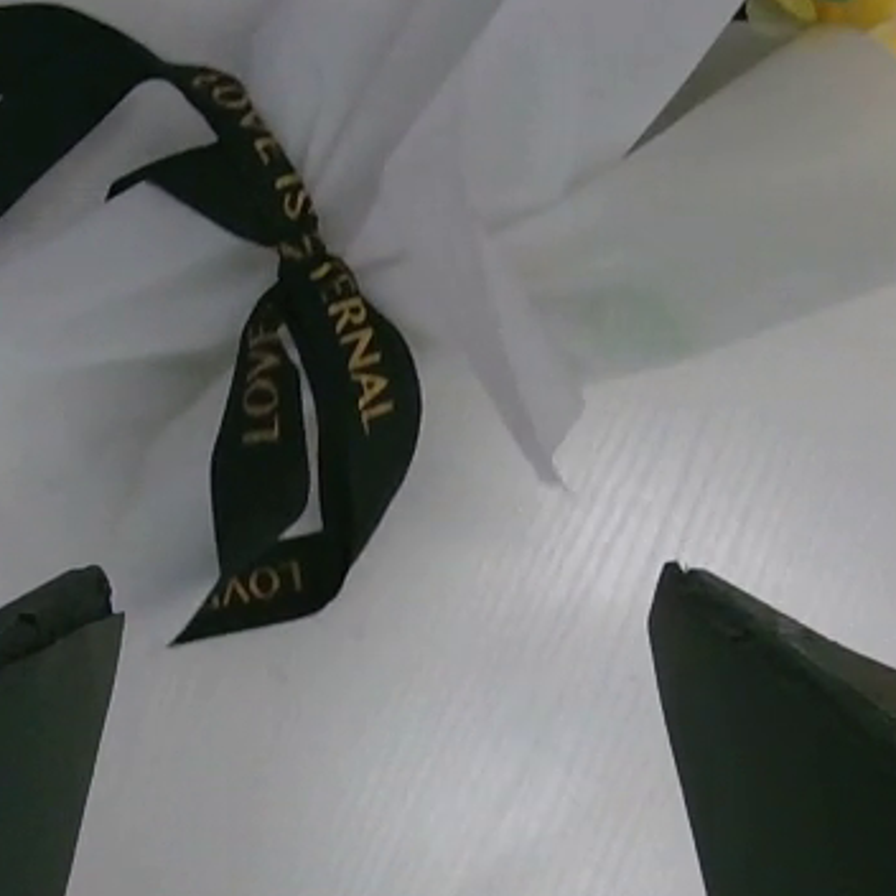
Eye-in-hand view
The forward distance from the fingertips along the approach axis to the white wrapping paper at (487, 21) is 0.145 m.
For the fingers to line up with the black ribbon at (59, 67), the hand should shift 0.096 m left.
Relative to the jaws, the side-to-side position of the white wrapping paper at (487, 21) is 0.025 m right.
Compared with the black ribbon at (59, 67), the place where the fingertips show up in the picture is lower.
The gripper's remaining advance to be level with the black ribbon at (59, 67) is 0.202 m.
